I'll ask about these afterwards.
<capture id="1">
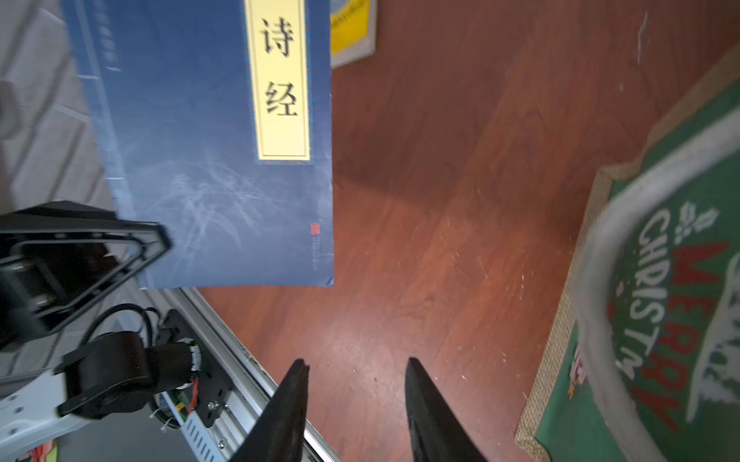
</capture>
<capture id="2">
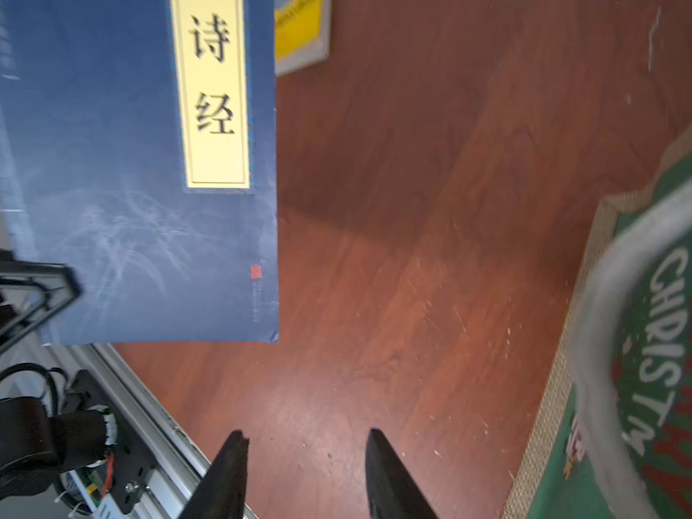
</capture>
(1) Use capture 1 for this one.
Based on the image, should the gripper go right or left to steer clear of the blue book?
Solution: right
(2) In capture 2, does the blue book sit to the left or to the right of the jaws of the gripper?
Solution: left
